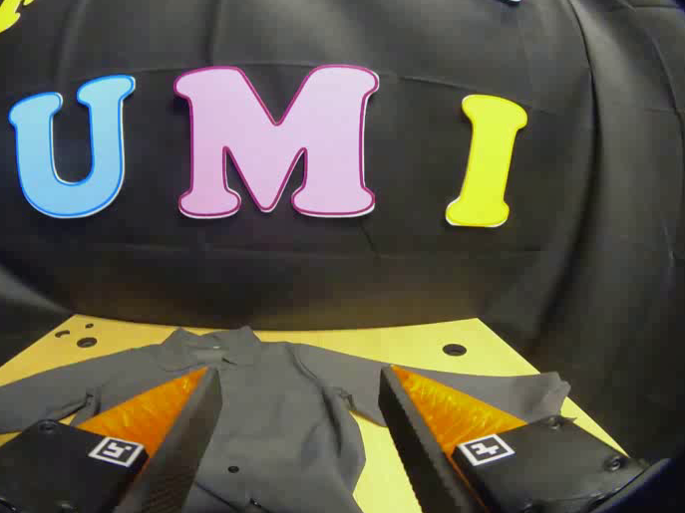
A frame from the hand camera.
depth of the spot at (98, 402) (centimetres):
35.7
depth of the spot at (257, 135) (centimetres):
49.6
depth of the spot at (385, 274) (centimetres):
67.7
depth of the spot at (476, 87) (centimetres):
54.2
depth of the spot at (465, 294) (centimetres):
74.8
depth of the spot at (394, 293) (centimetres):
70.8
lens-to-spot at (316, 83) distance (centimetres):
48.0
